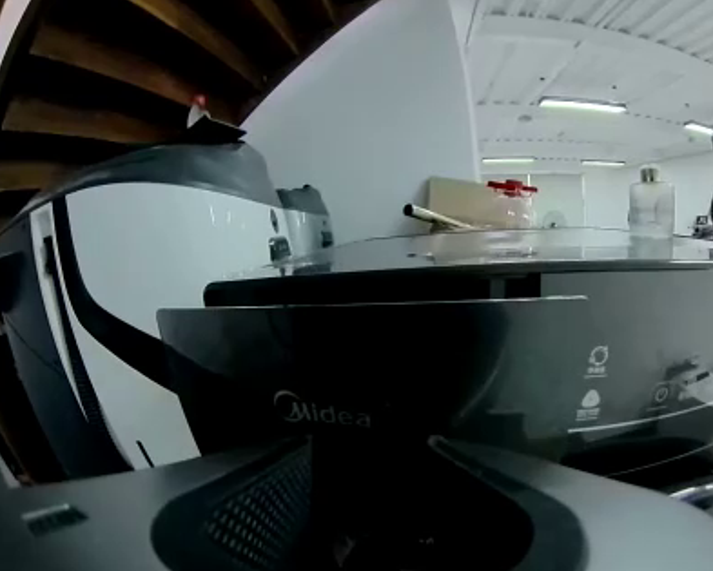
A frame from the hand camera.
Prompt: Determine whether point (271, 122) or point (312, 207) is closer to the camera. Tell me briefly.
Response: Point (312, 207) is closer.

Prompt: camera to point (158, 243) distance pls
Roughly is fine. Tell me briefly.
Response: Approximately 1 foot.

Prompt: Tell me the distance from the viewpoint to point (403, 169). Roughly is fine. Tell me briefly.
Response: The depth is 5 feet.

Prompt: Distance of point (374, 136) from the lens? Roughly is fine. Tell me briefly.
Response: Maybe 5 feet.

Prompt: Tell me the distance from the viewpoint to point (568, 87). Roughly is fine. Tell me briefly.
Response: The camera is 8 feet from point (568, 87).

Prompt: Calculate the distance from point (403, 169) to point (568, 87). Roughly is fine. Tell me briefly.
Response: 10 feet

